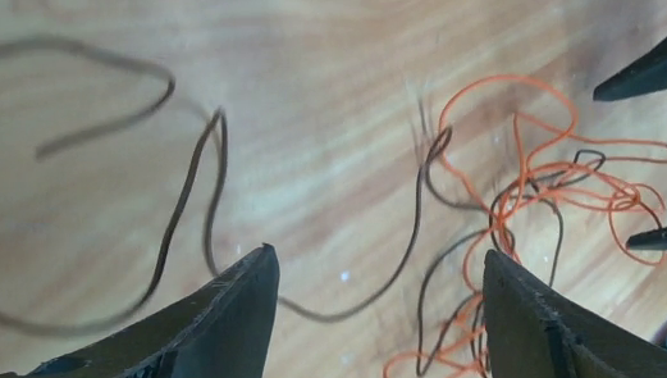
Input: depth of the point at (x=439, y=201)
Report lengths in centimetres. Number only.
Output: 25.8
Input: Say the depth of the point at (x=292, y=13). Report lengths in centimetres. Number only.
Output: 19.7
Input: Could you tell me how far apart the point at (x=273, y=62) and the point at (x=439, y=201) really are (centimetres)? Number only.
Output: 10.6
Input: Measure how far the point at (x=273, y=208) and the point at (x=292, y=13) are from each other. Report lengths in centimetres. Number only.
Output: 7.0
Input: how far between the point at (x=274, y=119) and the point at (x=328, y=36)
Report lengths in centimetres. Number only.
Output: 3.7
